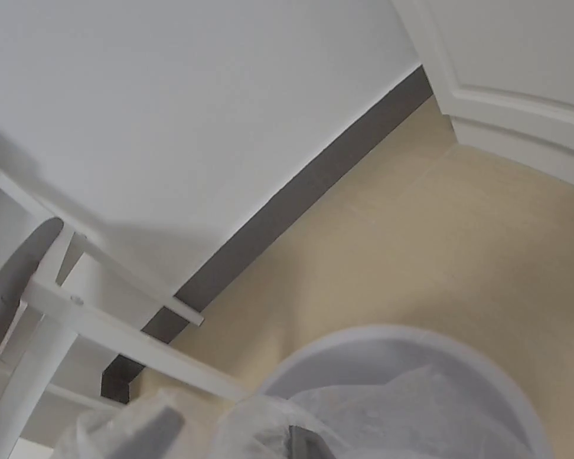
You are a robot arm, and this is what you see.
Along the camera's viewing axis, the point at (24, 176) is 19.5 inches out.
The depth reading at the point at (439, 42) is 17.1 inches.
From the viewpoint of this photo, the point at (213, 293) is 30.5 inches away.
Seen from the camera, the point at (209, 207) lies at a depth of 27.2 inches.
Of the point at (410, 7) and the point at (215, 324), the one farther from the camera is the point at (215, 324).
